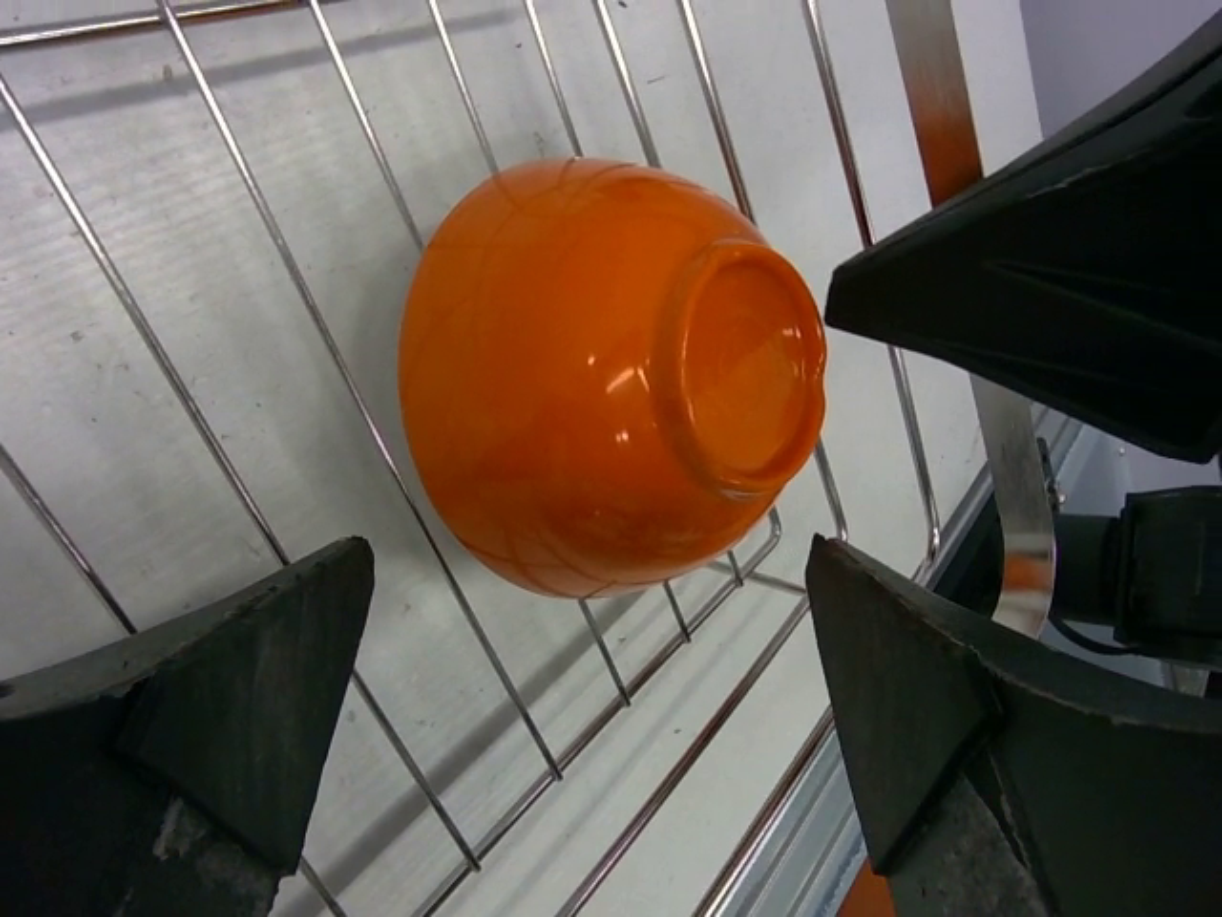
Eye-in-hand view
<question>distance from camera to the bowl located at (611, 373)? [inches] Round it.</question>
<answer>6 in</answer>
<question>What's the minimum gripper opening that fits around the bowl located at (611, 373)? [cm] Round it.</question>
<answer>10 cm</answer>
